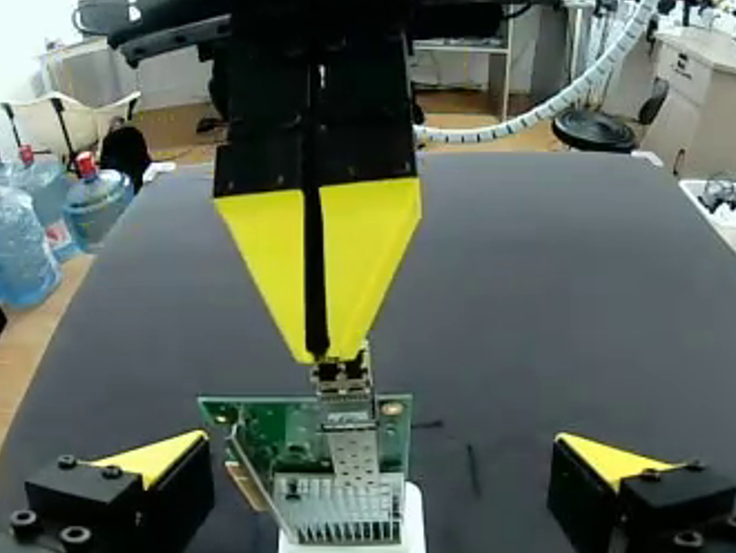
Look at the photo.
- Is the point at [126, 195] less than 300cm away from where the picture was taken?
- yes
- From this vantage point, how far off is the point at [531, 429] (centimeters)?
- It's about 28.0cm away.
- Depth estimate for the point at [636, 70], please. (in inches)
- Somewhere near 70.5in.
